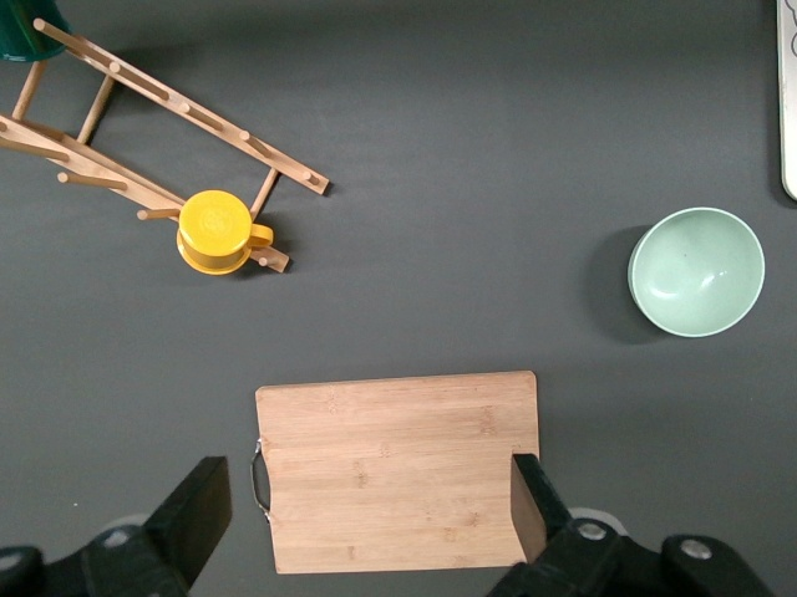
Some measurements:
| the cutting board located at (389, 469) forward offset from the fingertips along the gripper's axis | 401 mm |
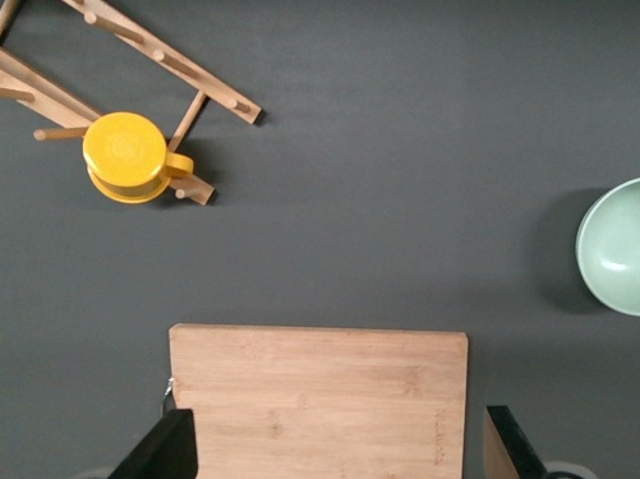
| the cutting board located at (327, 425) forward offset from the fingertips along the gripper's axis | 383 mm |
